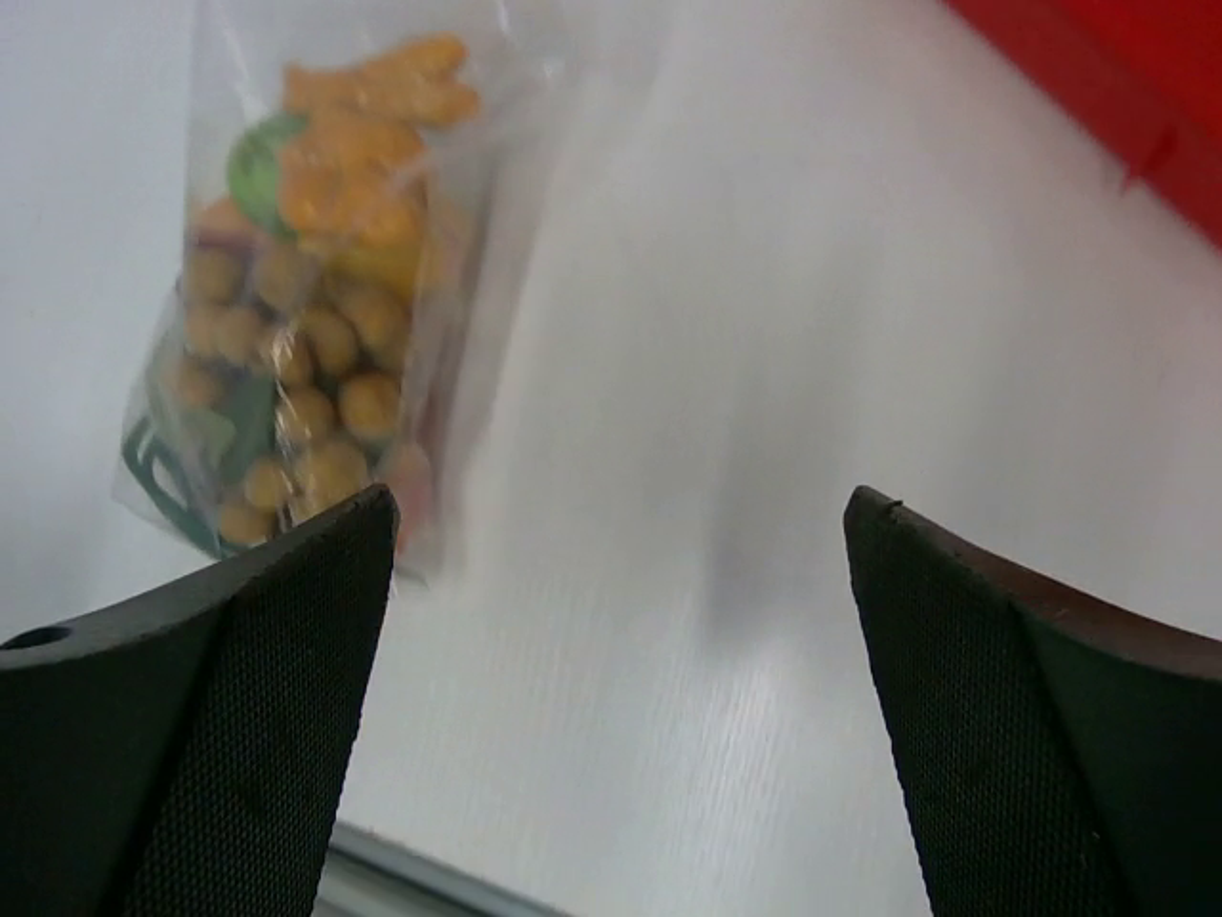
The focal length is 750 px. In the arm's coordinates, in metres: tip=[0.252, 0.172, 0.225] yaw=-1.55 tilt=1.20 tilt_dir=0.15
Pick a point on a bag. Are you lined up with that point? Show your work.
Bag: pixel (291, 421)
Spot straight below the gripper: (761, 623)
Offset right in the picture: about -0.188 m
Offset up in the picture: about 0.086 m
Picture right, in the arm's axes = (cos(yaw), sin(yaw)) = (cos(-1.55), sin(-1.55)) = (0.021, -1.000)
Picture up, in the arm's axes = (-sin(yaw), cos(yaw)) = (1.000, 0.021)
Move = offset right * picture right + offset up * picture up = -0.188 * (0.021, -1.000) + 0.086 * (1.000, 0.021) = (0.082, 0.190) m
New position = tip + move = (0.252, 0.172) + (0.082, 0.190) = (0.334, 0.362) m
Distance to move = sqrt(0.082^2 + 0.190^2) = 0.207 m
Lined up (within 0.02 m)? 0.207 >= 0.02, so no
